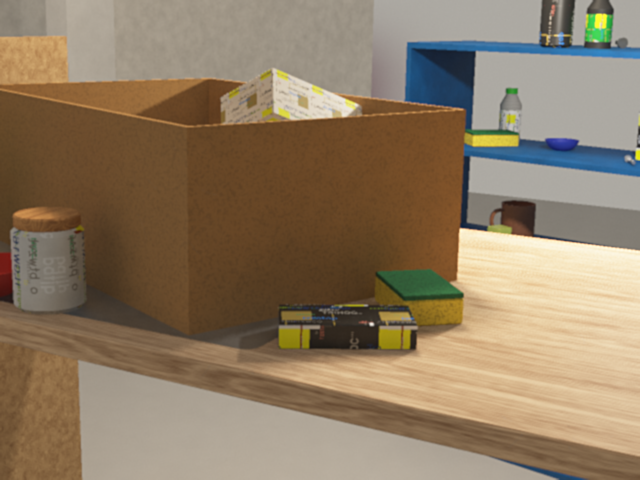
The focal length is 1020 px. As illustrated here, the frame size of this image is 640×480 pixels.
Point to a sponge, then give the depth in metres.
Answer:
(421, 295), 1.114 metres

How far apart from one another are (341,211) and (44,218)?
33.2 centimetres

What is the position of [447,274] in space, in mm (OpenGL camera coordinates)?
(163, -44, -1303)

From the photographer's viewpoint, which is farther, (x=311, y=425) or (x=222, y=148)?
(x=311, y=425)

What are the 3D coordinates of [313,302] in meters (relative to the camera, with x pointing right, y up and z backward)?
(-0.007, -0.072, -1.173)

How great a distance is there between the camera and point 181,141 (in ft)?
3.407

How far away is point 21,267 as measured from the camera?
3.689 ft

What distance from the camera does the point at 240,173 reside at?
107.7 centimetres

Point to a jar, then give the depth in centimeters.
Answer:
(48, 260), 111.8 centimeters

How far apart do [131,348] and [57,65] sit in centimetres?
106.2

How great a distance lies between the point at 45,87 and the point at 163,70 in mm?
3746

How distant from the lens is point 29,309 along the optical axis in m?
1.131

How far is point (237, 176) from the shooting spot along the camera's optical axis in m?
1.075

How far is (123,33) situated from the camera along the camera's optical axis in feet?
16.342

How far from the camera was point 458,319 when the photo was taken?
1.130m

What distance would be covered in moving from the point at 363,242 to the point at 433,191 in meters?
0.122

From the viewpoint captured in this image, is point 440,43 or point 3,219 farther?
point 440,43

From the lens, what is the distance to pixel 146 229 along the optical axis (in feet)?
3.680

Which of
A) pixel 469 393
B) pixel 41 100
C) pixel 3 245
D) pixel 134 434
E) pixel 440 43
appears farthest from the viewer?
pixel 134 434
